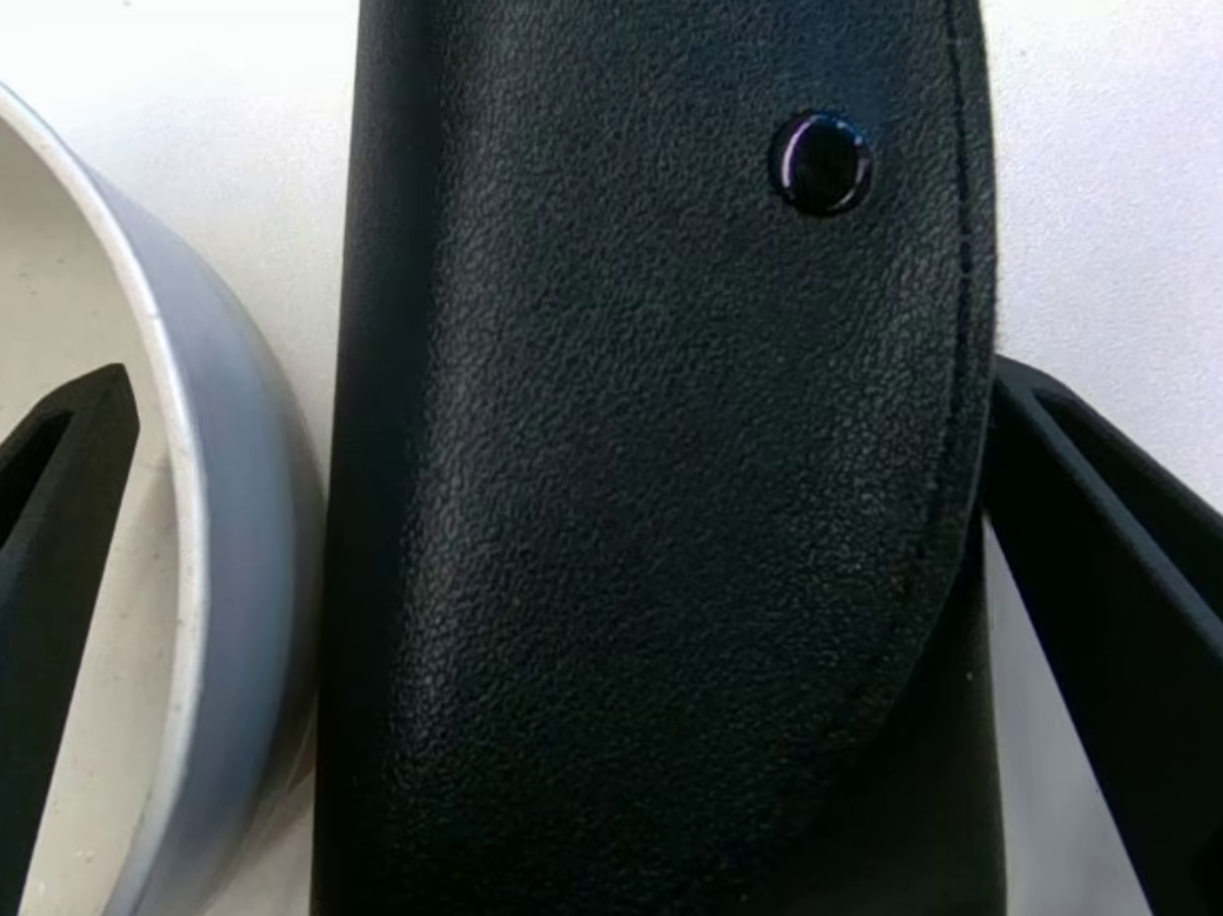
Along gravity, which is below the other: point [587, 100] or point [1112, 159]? It's point [1112, 159].
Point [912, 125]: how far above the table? Its height is 4.7 centimetres.
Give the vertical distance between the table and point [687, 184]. Its height is 4.8 centimetres.
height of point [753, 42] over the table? Its height is 4.8 centimetres.
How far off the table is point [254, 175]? It's 0.0 centimetres up.
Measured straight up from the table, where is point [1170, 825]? It's 3.8 centimetres up.
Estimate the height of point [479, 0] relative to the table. It's 5.0 centimetres up.
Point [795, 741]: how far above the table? It's 5.1 centimetres up.
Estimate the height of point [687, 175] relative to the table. It's 4.8 centimetres up.
